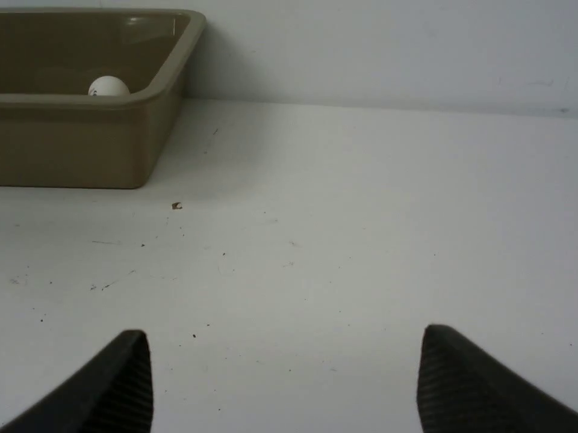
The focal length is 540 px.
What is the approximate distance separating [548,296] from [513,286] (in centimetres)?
2.1

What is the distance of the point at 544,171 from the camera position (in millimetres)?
468

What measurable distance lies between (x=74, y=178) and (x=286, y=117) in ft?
0.729

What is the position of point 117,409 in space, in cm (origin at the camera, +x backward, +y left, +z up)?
(-9.2, 2.9, -3.3)

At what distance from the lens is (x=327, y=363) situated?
0.299 m

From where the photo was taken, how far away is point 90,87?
57.3 centimetres

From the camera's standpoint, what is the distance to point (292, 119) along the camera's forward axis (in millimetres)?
555

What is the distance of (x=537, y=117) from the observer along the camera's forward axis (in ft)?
1.817

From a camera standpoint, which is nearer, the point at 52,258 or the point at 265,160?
the point at 52,258

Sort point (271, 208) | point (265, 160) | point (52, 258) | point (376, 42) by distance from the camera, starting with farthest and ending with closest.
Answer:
1. point (376, 42)
2. point (265, 160)
3. point (271, 208)
4. point (52, 258)

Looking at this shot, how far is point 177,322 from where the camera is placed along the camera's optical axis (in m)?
0.323

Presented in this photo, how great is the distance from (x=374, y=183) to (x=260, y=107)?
18.6 centimetres

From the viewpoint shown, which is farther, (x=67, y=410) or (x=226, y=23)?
(x=226, y=23)

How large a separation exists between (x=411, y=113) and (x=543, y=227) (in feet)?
0.670

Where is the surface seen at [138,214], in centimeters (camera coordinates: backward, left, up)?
(-41.7, 11.6, 0.2)

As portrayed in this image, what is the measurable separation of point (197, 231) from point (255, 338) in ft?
0.377

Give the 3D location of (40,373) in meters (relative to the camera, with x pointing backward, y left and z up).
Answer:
(-0.292, 0.135, -0.085)

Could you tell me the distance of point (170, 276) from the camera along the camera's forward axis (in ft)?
1.174

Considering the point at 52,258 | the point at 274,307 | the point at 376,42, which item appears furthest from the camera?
the point at 376,42

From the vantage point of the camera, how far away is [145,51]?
0.552m

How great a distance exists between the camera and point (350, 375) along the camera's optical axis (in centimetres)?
29.2

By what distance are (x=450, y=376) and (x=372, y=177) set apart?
367 millimetres

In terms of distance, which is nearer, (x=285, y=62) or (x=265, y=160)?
(x=265, y=160)
